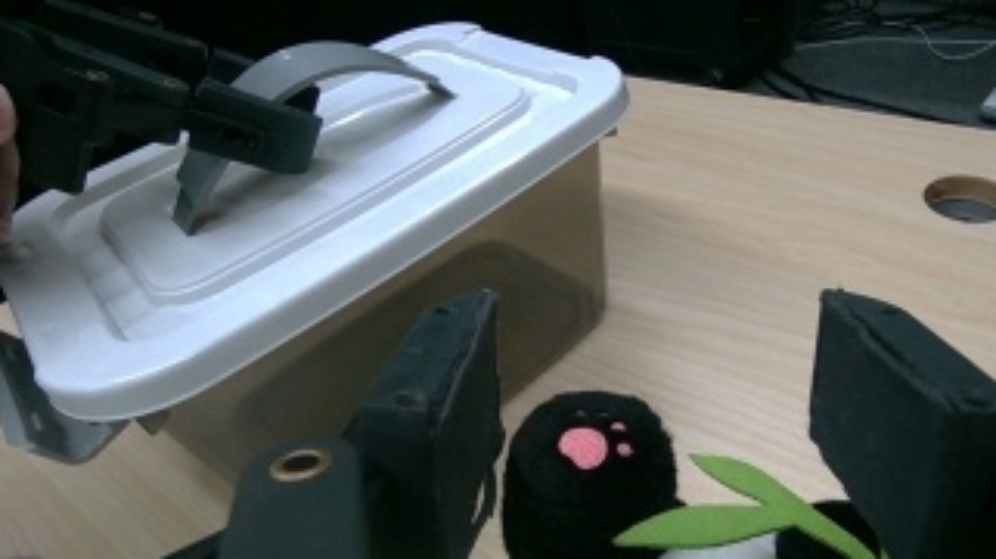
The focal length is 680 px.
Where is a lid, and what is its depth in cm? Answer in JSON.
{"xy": [153, 305], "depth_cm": 22.6}
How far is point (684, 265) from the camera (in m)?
0.397
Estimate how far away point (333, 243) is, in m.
0.233
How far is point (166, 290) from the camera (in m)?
0.225
